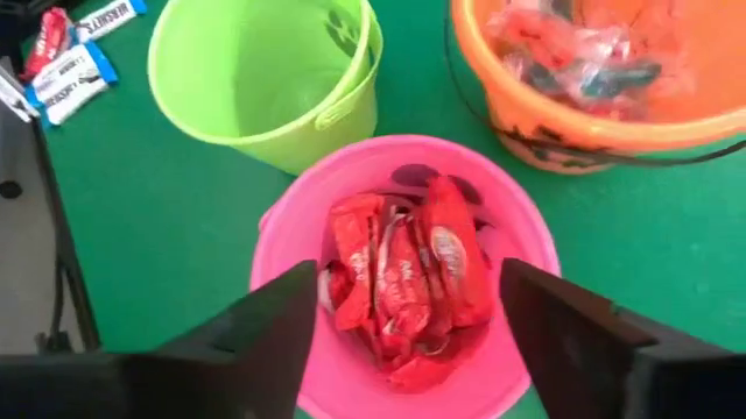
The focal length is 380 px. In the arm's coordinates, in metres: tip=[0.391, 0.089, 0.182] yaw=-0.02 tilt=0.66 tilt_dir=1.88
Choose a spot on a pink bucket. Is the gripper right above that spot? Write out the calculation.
Pink bucket: pixel (349, 175)
Where the gripper would land: (449, 294)
Offset right in the picture ≈ -0.051 m
Offset up in the picture ≈ 0.066 m
Picture right, in the arm's axes = (cos(yaw), sin(yaw)) = (cos(-0.02), sin(-0.02)) = (1.000, -0.020)
Picture up, in the arm's axes = (-sin(yaw), cos(yaw)) = (0.020, 1.000)
Move = offset right × picture right + offset up × picture up = -0.051 × (1.000, -0.020) + 0.066 × (0.020, 1.000) = (-0.050, 0.067) m
New position = tip + move = (0.391, 0.089) + (-0.050, 0.067) = (0.341, 0.156) m
Length of the move = √((-0.050)² + 0.067²) = 0.084 m
Lined up (within 0.02 m)? 0.084 ≥ 0.02, so no
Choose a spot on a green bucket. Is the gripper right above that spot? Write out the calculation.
Green bucket: pixel (274, 70)
Where the gripper would land: (449, 294)
Offset right in the picture ≈ -0.145 m
Offset up in the picture ≈ 0.195 m
Picture right, in the arm's axes = (cos(yaw), sin(yaw)) = (cos(-0.02), sin(-0.02)) = (1.000, -0.020)
Picture up, in the arm's axes = (-sin(yaw), cos(yaw)) = (0.020, 1.000)
Move = offset right × picture right + offset up × picture up = -0.145 × (1.000, -0.020) + 0.195 × (0.020, 1.000) = (-0.141, 0.198) m
New position = tip + move = (0.391, 0.089) + (-0.141, 0.198) = (0.250, 0.287) m
Length of the move = √((-0.141)² + 0.198²) = 0.243 m
Lined up (within 0.02 m)? 0.243 ≥ 0.02, so no
